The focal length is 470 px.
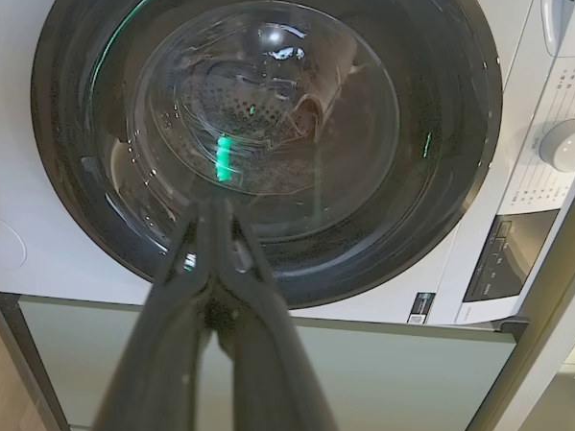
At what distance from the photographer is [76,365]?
33.34 inches

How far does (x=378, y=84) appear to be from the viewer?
1.566 ft

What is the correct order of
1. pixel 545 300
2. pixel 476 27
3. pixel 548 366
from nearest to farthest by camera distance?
pixel 476 27
pixel 545 300
pixel 548 366

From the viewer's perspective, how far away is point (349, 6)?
16.14 inches

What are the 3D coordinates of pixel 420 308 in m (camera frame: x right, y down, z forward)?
(0.179, 0.125, 0.691)

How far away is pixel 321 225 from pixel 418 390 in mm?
400

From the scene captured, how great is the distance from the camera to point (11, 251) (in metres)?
0.641

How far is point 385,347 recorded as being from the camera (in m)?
0.765

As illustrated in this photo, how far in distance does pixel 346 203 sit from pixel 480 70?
0.213m

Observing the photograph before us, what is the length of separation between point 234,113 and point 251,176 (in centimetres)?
8.4

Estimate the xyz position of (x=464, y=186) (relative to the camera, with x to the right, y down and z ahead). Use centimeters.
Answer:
(18.2, -3.2, 51.6)

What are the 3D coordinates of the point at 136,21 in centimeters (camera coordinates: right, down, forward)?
(-14.3, -18.4, 41.7)

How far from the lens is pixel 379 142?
52.3 centimetres

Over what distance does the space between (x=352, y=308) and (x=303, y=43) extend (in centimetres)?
38.9

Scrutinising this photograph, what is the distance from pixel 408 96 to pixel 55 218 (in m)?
0.458

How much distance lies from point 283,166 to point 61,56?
26.9 centimetres

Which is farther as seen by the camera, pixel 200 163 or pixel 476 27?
pixel 200 163

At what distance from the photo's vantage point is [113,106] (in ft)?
1.552

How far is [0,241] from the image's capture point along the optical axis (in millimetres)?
629

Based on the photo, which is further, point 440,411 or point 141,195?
point 440,411

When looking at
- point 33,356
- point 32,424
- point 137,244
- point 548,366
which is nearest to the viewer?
point 137,244

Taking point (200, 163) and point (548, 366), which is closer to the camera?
point (200, 163)

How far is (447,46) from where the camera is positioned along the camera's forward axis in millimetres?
416
